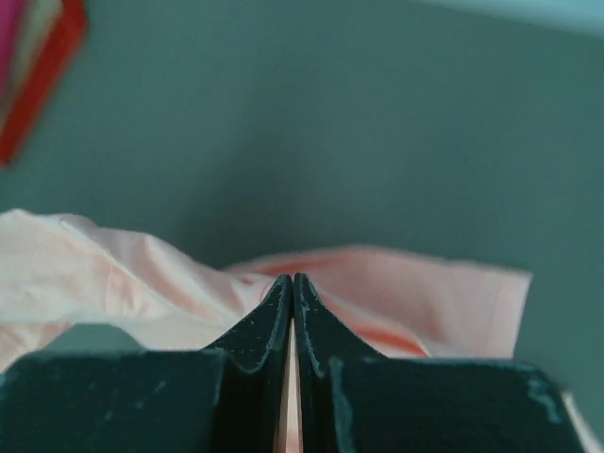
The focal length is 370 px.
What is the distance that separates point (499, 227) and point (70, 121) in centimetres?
45.5

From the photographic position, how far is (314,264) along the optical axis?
34.8cm

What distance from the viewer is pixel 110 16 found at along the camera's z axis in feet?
1.325

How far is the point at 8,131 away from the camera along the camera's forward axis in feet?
1.309

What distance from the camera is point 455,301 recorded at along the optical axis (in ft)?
1.110

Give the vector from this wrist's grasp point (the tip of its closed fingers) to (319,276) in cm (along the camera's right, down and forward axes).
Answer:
(2.0, 2.3, 19.5)

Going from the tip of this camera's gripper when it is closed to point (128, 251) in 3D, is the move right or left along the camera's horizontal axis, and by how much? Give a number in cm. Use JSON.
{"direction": "left", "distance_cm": 9.7}

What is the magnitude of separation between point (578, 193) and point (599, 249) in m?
0.053

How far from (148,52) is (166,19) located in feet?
0.134

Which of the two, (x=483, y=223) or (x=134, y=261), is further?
(x=483, y=223)

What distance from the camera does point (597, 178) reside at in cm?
33.5

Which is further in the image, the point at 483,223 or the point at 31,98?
the point at 31,98

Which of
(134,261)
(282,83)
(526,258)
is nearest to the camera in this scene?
(134,261)

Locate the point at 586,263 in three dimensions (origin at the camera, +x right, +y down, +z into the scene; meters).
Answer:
(0.257, 0.031, 0.330)

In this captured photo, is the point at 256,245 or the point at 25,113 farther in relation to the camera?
the point at 25,113

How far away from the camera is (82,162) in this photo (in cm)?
39.3

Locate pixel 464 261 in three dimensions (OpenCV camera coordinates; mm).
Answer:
(151, 30, 341)

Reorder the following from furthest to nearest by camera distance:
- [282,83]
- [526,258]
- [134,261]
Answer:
[282,83] > [526,258] > [134,261]

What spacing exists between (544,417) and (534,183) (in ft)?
1.217

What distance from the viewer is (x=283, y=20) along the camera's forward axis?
0.380 meters

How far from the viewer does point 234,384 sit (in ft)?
0.114

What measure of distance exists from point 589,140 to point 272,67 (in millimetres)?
311

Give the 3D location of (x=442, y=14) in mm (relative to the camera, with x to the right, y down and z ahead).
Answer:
(139, -213, 362)

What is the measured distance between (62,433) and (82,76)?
471 mm

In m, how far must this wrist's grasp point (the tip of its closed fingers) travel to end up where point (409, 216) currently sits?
0.229

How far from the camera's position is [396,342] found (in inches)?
11.78

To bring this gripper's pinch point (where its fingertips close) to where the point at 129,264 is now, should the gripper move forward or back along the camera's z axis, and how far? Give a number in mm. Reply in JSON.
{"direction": "forward", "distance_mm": 62}
